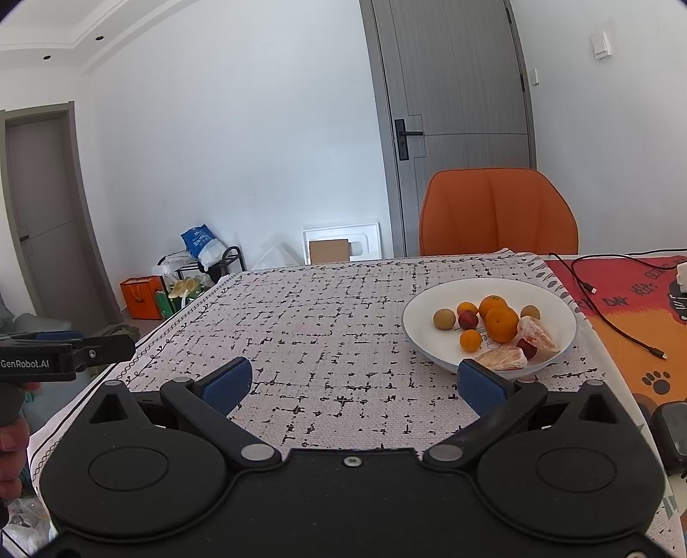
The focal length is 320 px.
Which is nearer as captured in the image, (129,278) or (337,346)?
(337,346)

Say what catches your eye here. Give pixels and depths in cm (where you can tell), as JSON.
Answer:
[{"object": "brownish round fruit", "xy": [443, 319], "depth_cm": 37.6}, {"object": "white bowl", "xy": [419, 314], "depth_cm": 38.6}, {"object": "black cable", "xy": [618, 330]}, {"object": "orange mat", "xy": [623, 301], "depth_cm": 37.3}]

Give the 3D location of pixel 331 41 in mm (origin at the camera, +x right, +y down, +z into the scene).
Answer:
(-124, -1386, 1453)

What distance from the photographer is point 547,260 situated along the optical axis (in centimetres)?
54.4

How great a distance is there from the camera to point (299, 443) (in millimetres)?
255

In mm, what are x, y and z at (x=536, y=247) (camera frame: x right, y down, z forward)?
(526, -103, 806)

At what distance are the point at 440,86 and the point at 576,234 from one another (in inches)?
47.35

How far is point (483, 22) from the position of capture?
1251 millimetres

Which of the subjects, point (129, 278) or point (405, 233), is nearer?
point (405, 233)

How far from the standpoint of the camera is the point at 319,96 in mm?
1607

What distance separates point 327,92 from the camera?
1.590m

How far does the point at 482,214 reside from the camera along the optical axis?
84.2 centimetres

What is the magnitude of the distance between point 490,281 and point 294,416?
30.9 cm

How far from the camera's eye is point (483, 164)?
62.99 inches

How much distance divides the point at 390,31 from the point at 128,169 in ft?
6.956

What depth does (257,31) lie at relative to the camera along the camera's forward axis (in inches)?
57.60

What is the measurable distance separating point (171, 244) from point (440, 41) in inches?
89.69

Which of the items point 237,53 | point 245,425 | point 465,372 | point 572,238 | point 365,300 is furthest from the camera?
point 237,53
